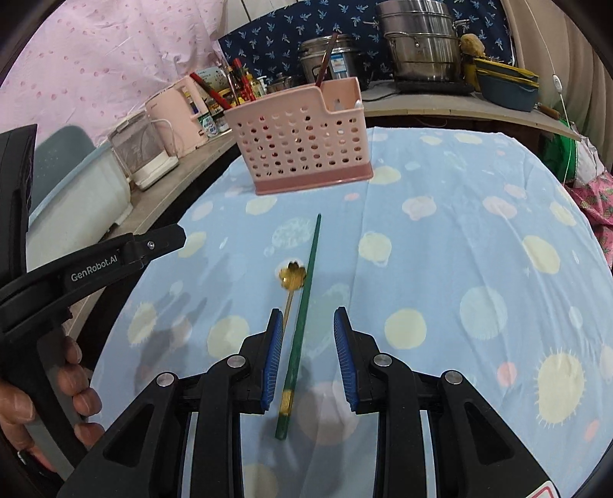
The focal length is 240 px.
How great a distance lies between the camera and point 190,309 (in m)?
0.240

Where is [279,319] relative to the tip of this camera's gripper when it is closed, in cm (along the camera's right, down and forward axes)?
(-1.5, -0.7, -1.9)

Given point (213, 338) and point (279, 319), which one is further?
point (213, 338)

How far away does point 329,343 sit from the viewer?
178mm

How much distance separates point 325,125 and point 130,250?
274 mm

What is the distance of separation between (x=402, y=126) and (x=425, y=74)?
0.925 ft

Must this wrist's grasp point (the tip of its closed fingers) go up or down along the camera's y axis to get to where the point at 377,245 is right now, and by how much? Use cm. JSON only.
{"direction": "up", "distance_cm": 4.9}

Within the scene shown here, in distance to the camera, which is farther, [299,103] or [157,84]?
[157,84]

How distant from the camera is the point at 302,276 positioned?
0.739 feet

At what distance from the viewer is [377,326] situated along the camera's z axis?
0.578 feet

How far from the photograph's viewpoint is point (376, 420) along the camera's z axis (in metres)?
0.128

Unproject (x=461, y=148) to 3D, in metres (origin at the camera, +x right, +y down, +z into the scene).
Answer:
(0.274, -0.195, 0.328)

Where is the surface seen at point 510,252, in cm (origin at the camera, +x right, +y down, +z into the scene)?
(20.2, -0.5, 17.4)

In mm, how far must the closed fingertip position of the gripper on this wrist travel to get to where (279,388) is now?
76

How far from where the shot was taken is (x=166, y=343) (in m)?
0.216

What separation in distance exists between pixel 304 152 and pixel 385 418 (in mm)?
313

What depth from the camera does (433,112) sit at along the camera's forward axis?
1.489 feet

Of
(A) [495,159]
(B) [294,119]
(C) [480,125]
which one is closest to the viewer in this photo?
(B) [294,119]

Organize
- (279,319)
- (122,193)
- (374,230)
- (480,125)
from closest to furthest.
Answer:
(279,319)
(374,230)
(122,193)
(480,125)

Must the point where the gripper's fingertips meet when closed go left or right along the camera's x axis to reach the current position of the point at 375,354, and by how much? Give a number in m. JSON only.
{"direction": "right", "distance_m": 0.025}

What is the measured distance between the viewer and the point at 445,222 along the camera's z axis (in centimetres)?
22.4

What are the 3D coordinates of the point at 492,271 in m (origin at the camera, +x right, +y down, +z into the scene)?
(0.169, 0.012, 0.170)

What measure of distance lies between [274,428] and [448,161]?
407 millimetres

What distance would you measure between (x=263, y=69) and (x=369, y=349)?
1.383 metres

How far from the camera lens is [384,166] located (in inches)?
13.13

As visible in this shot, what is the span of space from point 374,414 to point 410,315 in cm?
8.2
